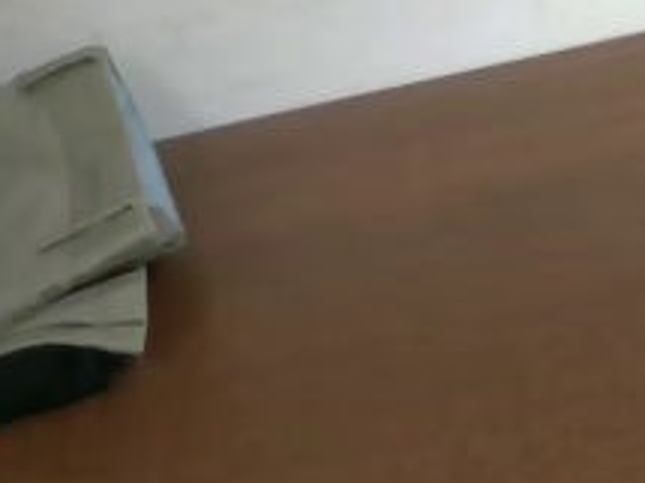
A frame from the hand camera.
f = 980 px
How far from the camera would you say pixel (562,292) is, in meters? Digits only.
0.409

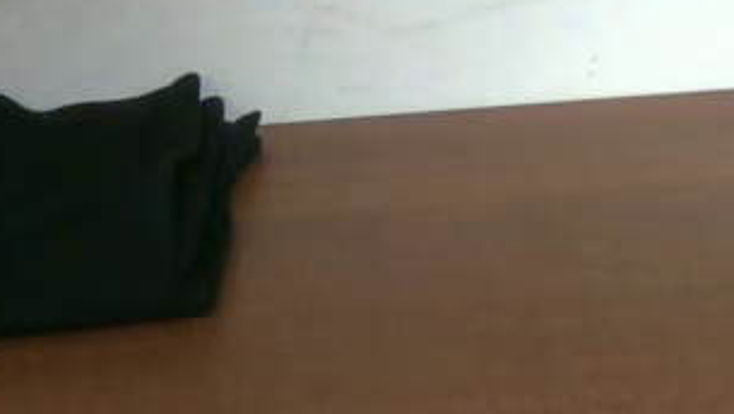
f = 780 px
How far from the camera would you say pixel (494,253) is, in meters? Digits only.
0.444

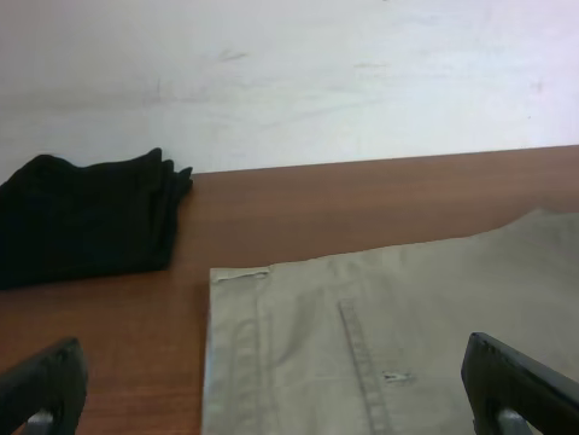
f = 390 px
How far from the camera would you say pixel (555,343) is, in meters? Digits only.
0.306

